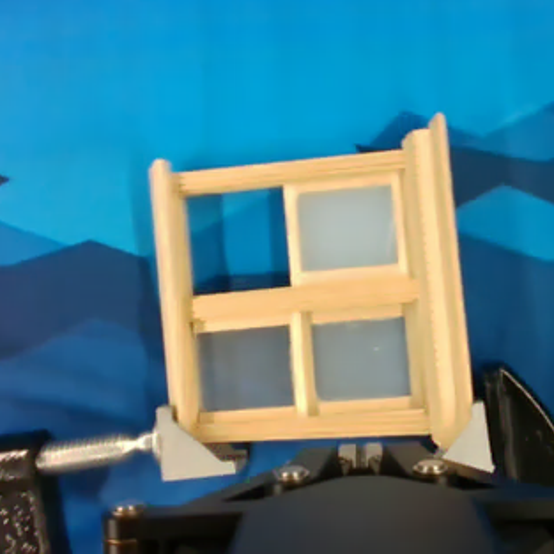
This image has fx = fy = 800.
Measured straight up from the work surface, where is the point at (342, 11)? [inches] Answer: 0.0 inches
